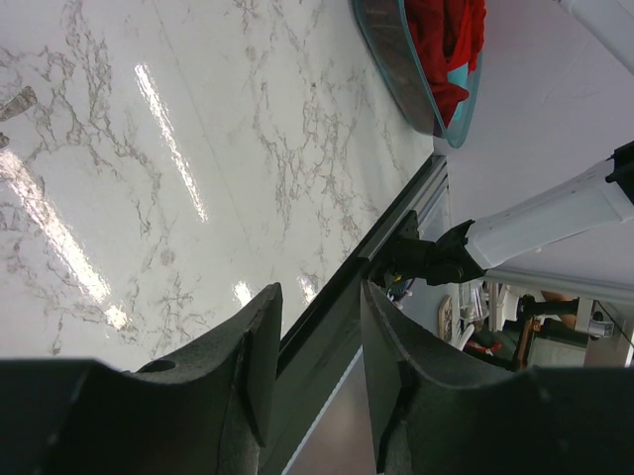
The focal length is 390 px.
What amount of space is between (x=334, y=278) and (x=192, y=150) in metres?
0.27

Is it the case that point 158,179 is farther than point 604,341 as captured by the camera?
No

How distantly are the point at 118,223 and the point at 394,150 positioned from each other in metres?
0.46

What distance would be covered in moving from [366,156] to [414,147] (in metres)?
0.18

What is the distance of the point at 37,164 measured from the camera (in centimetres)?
22.2

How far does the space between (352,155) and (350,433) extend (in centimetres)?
42.8

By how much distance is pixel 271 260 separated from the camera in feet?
1.33

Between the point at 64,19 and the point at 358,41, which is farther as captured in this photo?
the point at 358,41

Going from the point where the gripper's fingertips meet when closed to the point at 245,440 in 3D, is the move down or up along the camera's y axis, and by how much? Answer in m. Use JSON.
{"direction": "down", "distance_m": 0.023}

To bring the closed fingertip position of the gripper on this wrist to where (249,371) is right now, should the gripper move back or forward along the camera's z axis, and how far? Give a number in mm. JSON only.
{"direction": "back", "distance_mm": 67}

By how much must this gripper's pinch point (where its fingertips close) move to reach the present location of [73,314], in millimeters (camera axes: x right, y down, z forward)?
(-159, 30, 99)

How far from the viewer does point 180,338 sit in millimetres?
322

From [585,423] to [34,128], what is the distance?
27.5cm

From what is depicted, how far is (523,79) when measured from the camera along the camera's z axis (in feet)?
2.24

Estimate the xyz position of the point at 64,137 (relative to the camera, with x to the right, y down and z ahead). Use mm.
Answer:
(-156, -62, 232)

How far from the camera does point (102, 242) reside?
0.26 metres

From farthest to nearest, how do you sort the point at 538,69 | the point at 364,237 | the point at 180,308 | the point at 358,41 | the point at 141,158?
the point at 538,69 → the point at 364,237 → the point at 358,41 → the point at 180,308 → the point at 141,158

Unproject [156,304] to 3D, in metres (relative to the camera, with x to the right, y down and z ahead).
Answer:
(-0.129, 0.050, 0.298)

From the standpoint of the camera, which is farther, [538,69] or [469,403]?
[538,69]

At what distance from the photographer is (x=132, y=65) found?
0.26 metres

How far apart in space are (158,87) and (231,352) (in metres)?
0.26

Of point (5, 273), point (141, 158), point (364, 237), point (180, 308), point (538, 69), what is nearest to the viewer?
point (5, 273)

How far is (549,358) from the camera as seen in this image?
3391 millimetres

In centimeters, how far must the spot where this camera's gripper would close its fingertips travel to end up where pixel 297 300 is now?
31.0

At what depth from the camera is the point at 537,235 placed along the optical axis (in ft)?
1.60

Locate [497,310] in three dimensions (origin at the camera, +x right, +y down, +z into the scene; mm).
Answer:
(663, 268, 1463)

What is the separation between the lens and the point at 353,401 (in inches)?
23.73
